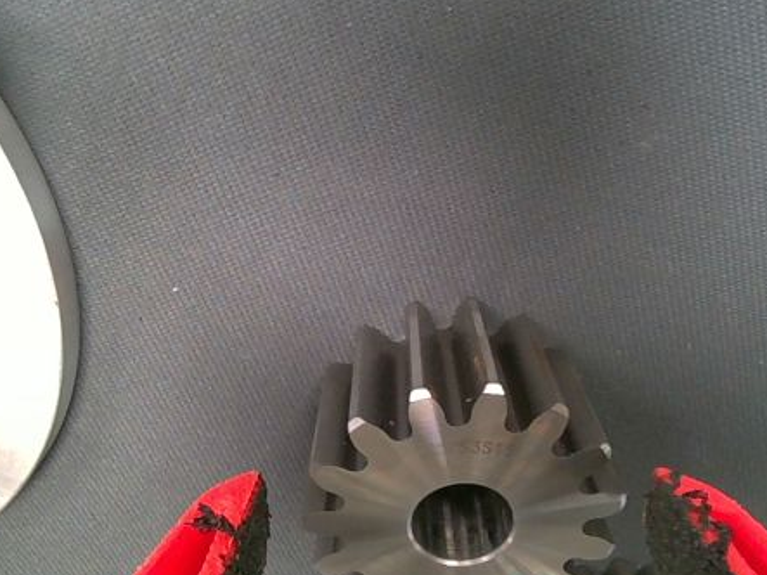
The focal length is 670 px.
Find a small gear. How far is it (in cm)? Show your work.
Pixel: (463, 452)
Opposite edges: (314, 445), (614, 485)
Span in pixels = √((614 − 314)² + (485 − 445)²) = 303 px
Physical span ≈ 4.2 cm
Depth = focal length × physical span / span in pixels = 670 × 4.2 / 303 = 9.3 cm
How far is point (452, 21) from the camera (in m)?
0.093
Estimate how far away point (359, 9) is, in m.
0.092
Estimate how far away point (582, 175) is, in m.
0.103
